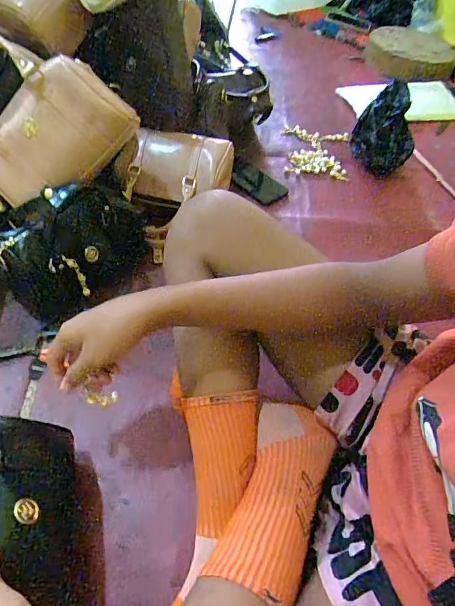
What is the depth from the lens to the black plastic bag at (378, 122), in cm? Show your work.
Edge pixels: (387, 85), (386, 176)
Real size parallel to the image plane ≈ 21.6 cm
Apparent size = √((387 - 386)² + (176 - 85)²) = 91 px
Focal length ≈ 420 px
Depth = focal length · real size / apparent size = 420 · 21.6 / 91 = 99.7 cm
